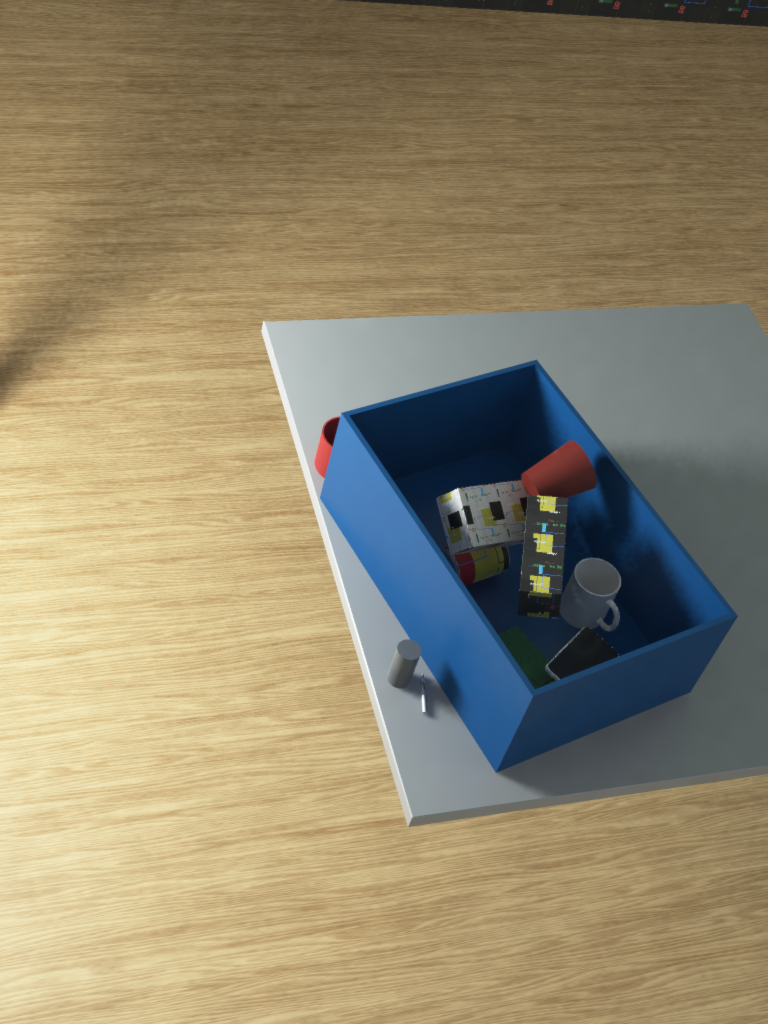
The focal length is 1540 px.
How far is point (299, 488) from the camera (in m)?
3.798
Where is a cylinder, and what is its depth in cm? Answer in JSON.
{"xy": [404, 663], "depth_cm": 243.7}
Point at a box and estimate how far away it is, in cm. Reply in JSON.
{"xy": [543, 557], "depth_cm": 245.9}
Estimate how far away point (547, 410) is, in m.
2.728
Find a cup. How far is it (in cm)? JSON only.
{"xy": [561, 473], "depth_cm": 254.9}
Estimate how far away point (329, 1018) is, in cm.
295.0
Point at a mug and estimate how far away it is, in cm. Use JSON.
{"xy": [591, 595], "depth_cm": 257.0}
